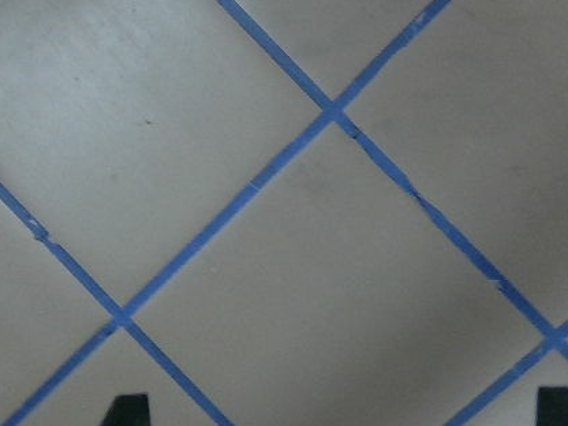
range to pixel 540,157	46.4 cm
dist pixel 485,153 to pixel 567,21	11.0 cm
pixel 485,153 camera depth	46.9 cm
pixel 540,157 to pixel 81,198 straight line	35.8 cm
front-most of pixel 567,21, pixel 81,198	pixel 567,21
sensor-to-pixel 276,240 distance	50.1 cm
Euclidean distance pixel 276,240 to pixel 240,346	9.1 cm
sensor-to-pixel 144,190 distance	50.9 cm
